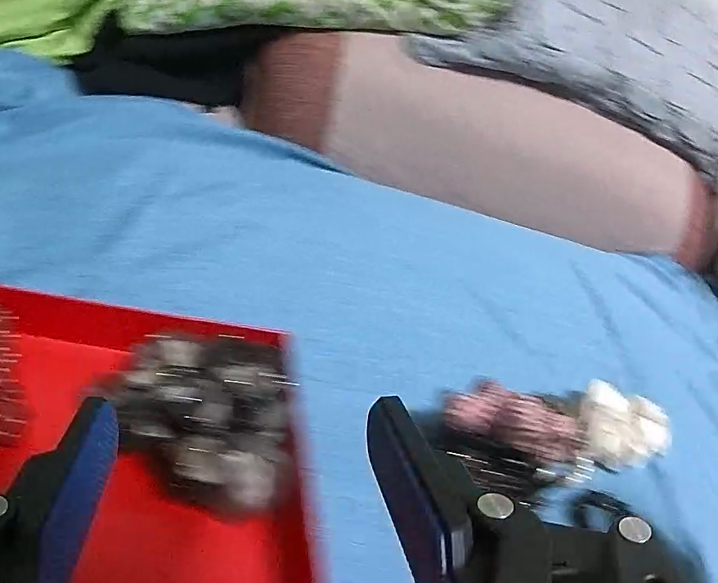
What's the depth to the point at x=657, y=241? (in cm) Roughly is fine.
It's 73 centimeters away.
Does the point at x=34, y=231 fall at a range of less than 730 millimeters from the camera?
yes
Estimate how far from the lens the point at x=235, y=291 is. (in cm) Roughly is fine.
The point at x=235, y=291 sits about 35 centimeters away.
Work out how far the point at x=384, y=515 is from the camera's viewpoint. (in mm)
Maybe 255 millimeters.
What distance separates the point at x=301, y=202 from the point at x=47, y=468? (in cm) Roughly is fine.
Close to 44 centimeters.
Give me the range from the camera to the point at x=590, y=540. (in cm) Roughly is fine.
Its depth is about 7 centimeters.
